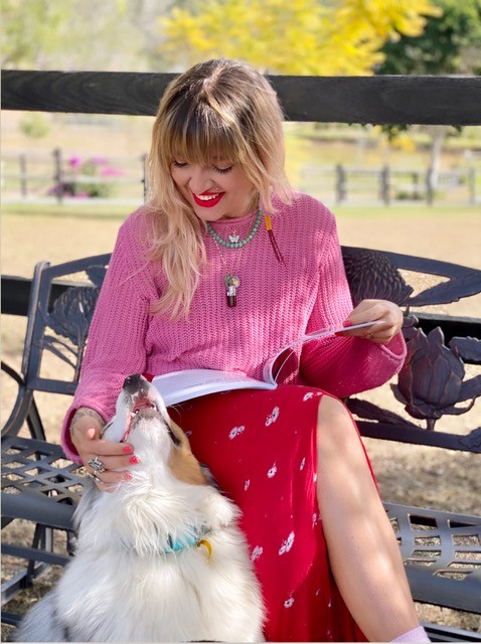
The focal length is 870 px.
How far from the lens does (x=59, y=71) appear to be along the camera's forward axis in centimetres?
343

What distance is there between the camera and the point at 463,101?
2.90 m

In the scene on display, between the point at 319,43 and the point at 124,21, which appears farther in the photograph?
the point at 124,21

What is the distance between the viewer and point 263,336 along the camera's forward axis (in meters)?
2.55

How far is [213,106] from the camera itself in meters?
2.32

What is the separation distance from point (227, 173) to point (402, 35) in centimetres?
2175

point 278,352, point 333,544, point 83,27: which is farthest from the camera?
point 83,27

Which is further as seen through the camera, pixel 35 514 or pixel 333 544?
pixel 35 514

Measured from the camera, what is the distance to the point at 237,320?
2547mm

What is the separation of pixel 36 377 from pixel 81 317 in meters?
0.29

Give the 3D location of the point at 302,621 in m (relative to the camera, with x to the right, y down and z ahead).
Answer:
(0.15, 0.74, 2.14)

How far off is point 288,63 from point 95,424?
11.3m

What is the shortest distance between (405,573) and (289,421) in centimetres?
46

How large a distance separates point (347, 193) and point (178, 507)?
834 inches

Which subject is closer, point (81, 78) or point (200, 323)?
point (200, 323)

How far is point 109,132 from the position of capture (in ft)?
121

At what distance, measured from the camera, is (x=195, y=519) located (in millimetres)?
2104

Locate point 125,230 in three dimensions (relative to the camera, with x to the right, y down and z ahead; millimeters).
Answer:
(-351, -278, 2646)

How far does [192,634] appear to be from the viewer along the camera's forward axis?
80.7 inches

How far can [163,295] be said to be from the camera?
102 inches

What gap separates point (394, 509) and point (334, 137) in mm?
36220

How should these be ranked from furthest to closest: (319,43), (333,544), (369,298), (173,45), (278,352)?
(173,45) → (319,43) → (369,298) → (278,352) → (333,544)

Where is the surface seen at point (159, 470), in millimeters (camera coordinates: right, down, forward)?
(-196, 359, 2098)
